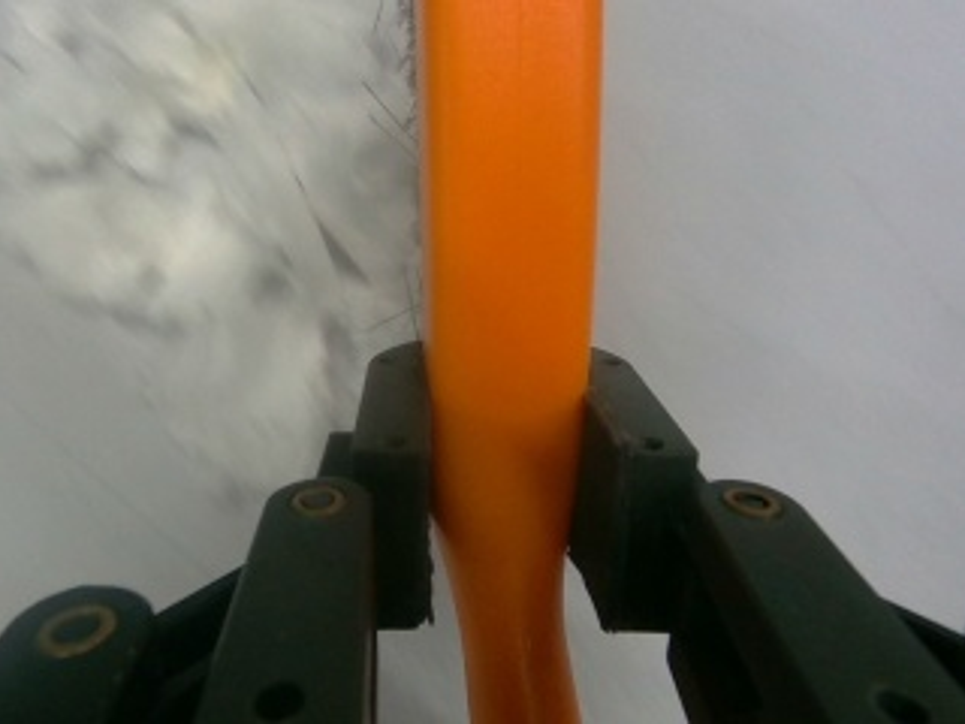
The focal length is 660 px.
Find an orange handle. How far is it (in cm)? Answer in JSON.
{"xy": [511, 52], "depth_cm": 7.9}
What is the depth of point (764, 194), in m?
0.168
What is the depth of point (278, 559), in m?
0.062
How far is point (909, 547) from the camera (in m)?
0.155
